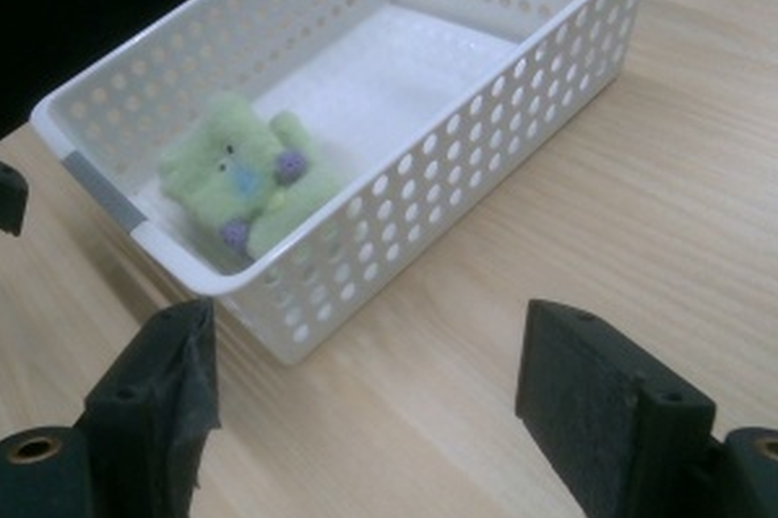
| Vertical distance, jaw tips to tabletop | 0.14 m |
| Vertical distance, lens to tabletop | 0.24 m |
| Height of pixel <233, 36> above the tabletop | 0.05 m |
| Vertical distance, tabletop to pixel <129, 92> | 0.06 m |
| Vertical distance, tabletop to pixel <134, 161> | 0.02 m |
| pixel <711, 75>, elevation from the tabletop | 0.00 m |
